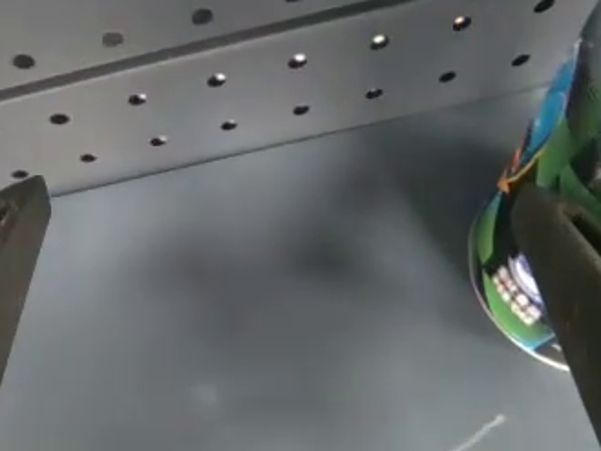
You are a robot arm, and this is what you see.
the spot at (236, 347) depth from viewpoint: 17.8 centimetres.
distance from camera to the spot at (77, 439): 16.7 centimetres.
farther from camera (the spot at (73, 346) vs the spot at (512, 123)): The spot at (512, 123).
sensor-to-spot at (295, 305) distance: 18.3 centimetres.
viewer distance to the spot at (475, 199): 19.5 centimetres.
distance camera to the spot at (95, 351): 17.6 centimetres.
